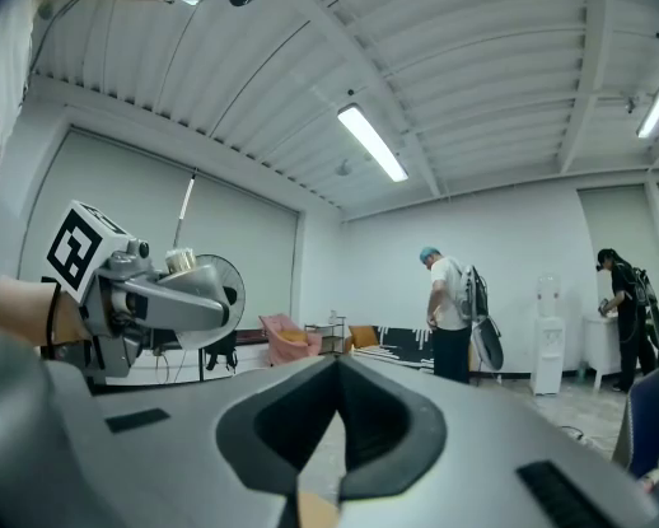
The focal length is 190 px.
camera to the point at (272, 276) distance pls
Tell me briefly.
Maybe 2.94 metres.

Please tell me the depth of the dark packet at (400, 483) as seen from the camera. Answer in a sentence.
I don't see any dark packet in this image.

Find a person. Give the pixel, then the depth in m.
(447, 313), 1.33 metres

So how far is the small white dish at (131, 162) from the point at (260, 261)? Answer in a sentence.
I can't tell, because I don't see any small white dish.

